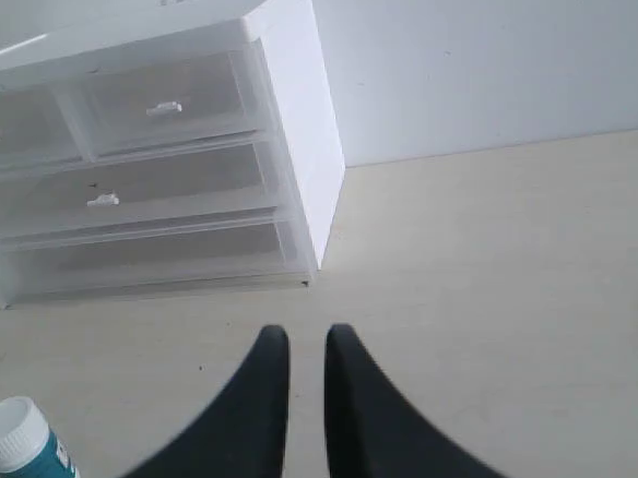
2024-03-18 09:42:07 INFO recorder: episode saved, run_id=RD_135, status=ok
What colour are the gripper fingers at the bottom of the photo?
Black

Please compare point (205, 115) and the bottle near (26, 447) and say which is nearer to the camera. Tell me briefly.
Looks like the bottle near (26, 447).

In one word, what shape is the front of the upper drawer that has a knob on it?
Rectangular

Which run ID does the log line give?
RD_135

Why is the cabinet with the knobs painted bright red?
The cabinet isn't red; it is white.

